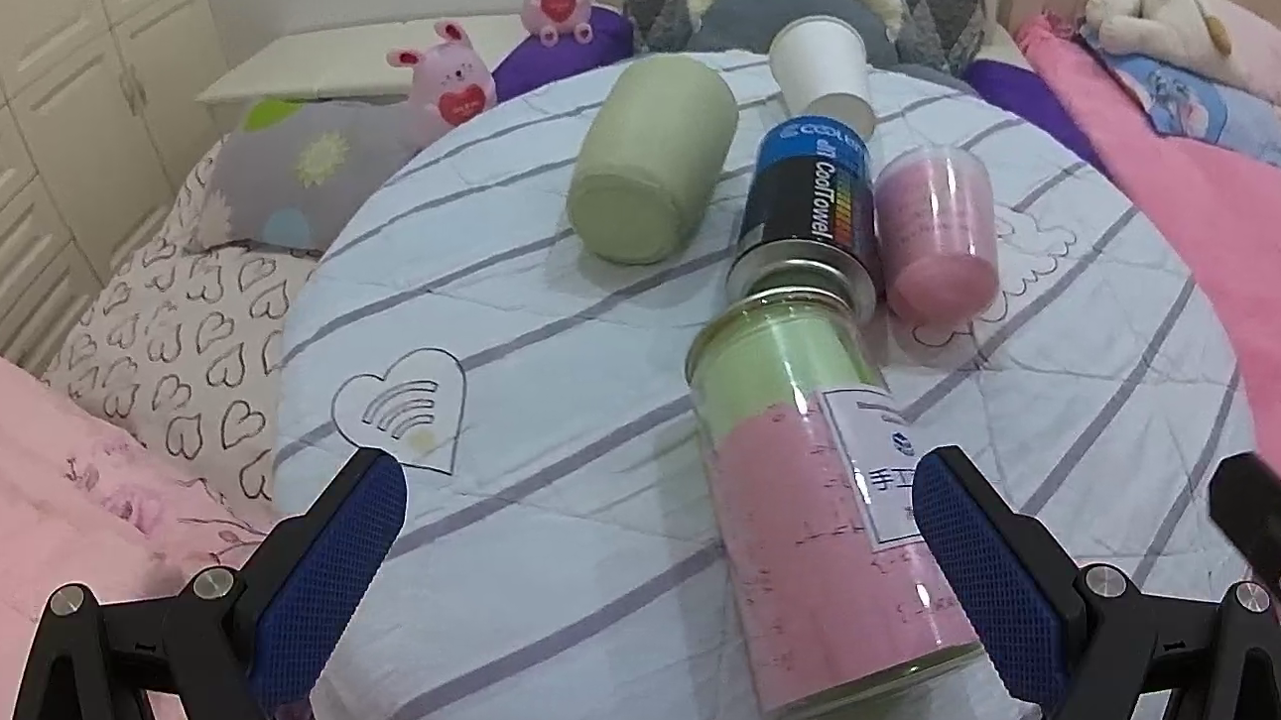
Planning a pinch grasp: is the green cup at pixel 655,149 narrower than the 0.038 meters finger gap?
No.
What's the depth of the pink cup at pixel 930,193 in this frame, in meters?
0.26 meters.
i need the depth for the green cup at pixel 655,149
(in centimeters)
28 centimeters.
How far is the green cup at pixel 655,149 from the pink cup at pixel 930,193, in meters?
0.13 meters.
